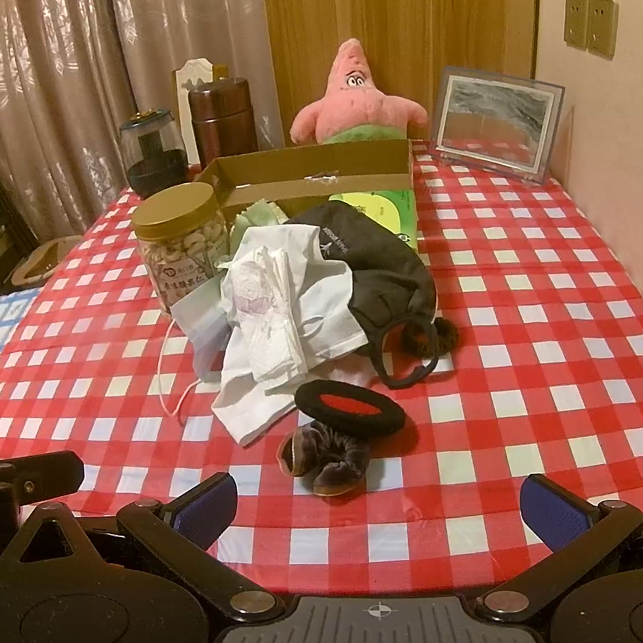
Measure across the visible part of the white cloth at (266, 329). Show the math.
True size ≈ 11.9 cm
Edges: (248, 251), (279, 386)
Size in the image = √((279 − 248)² + (386 − 251)²) = 139 px
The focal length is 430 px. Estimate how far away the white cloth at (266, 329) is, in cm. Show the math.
Distance from the camera = focal length × true size ÷ size in the image = 430 × 11.9 ÷ 139 = 36.8 cm
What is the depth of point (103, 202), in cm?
163.3
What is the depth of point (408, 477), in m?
0.314
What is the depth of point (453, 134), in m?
0.658
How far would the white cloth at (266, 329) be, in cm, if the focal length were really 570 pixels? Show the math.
Distance from the camera = focal length × true size ÷ size in the image = 570 × 11.9 ÷ 139 = 48.8 cm
